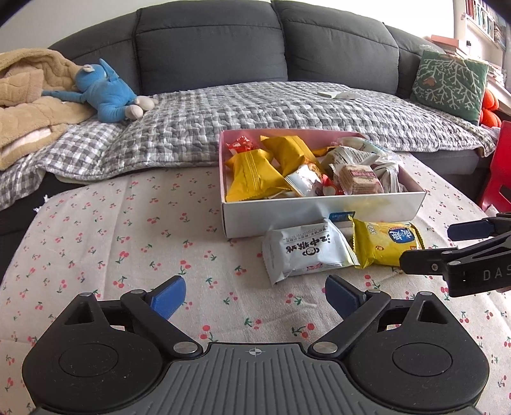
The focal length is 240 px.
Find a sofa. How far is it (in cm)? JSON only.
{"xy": [208, 41], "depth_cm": 67.5}
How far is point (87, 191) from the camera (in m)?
0.339
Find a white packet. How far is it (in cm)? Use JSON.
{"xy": [307, 252], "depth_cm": 20.8}
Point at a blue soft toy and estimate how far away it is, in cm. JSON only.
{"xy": [109, 93], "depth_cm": 51.6}
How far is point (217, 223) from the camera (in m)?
0.281
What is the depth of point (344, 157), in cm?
28.2
